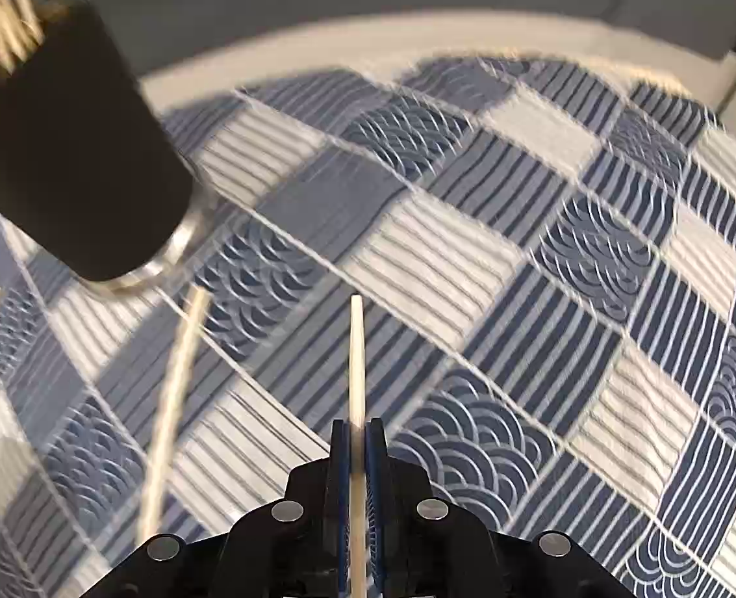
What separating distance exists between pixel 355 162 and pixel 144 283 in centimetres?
15.5

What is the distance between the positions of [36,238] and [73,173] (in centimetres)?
5.8

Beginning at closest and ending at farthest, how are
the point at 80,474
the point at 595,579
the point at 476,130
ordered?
1. the point at 595,579
2. the point at 80,474
3. the point at 476,130

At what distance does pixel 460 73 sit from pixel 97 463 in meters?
0.38

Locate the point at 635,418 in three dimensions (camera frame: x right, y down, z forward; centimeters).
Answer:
(15.0, 6.2, 17.8)

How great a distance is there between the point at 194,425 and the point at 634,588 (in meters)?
0.27

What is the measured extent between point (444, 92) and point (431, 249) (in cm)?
14.2

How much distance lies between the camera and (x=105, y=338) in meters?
0.21

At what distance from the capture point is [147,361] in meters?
0.21

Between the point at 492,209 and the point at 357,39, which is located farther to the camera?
the point at 357,39

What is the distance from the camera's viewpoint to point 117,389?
199mm

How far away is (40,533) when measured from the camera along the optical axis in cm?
16.0

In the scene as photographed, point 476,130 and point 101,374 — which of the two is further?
point 476,130

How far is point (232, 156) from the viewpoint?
26.2cm

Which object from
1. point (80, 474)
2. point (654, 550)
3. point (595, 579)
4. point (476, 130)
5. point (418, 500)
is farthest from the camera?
point (476, 130)

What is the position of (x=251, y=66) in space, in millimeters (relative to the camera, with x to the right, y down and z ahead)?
(-110, -231, 334)

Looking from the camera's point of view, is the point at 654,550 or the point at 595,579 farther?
the point at 654,550

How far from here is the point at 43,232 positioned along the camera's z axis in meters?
0.16

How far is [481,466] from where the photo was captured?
176mm

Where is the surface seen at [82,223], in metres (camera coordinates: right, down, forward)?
(-0.146, -0.042, 0.165)

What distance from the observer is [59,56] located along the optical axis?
0.333ft

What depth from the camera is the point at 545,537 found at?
0.205 feet

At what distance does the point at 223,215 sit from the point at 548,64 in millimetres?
301
